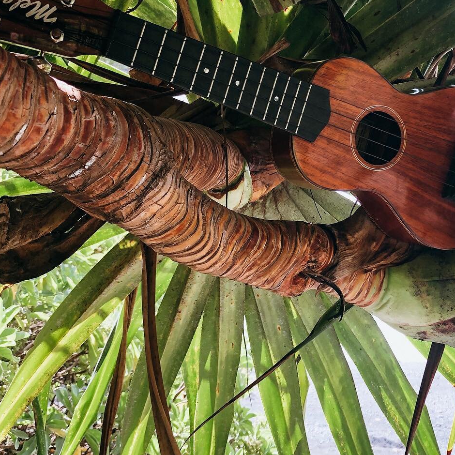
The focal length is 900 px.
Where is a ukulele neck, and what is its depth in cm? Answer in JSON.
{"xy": [220, 77], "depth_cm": 79.1}
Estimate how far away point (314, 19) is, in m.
0.952
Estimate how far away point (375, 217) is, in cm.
91.2
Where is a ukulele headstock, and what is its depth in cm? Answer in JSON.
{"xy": [33, 8], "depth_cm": 71.9}
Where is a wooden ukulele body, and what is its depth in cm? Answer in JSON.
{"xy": [404, 153], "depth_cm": 92.3}
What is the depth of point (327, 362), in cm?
104.4
